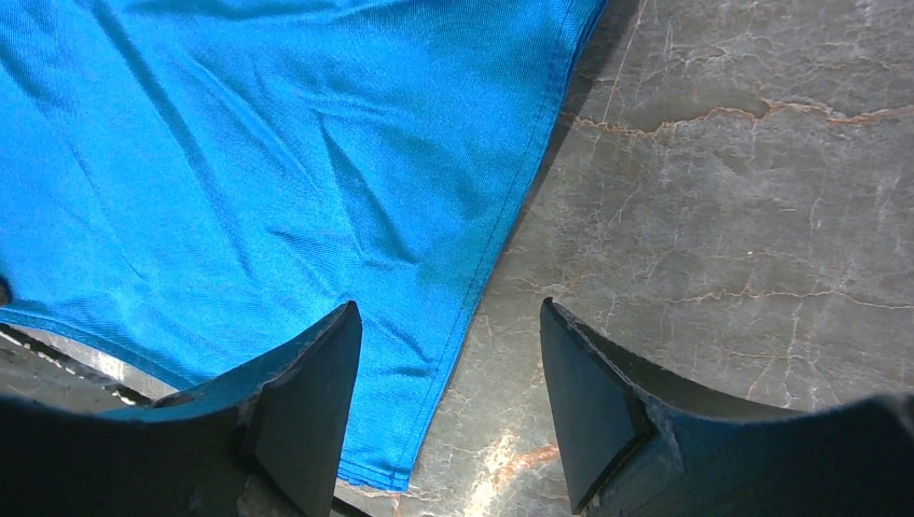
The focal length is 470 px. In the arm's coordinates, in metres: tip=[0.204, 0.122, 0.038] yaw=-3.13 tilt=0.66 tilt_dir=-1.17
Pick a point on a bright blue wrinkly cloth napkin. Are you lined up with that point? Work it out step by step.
Bright blue wrinkly cloth napkin: at (271, 156)
Where the gripper would land, going straight down: (473, 281)
Error right in the image ≈ -0.083 m
Error up in the image ≈ 0.046 m
Image right, in the arm's axes = (cos(yaw), sin(yaw)) = (cos(-3.13), sin(-3.13)) = (-1.000, -0.012)
Image up, in the arm's axes = (-sin(yaw), cos(yaw)) = (0.012, -1.000)
Move = error right × image right + error up × image up = -0.083 × (-1.000, -0.012) + 0.046 × (0.012, -1.000) = (0.084, -0.045) m
Target = tip + move = (0.204, 0.122) + (0.084, -0.045) = (0.288, 0.077) m
Length of the move = √(0.084² + (-0.045)²) = 0.095 m
Lined up (within 0.02 m)? 0.095 ≥ 0.02, so no
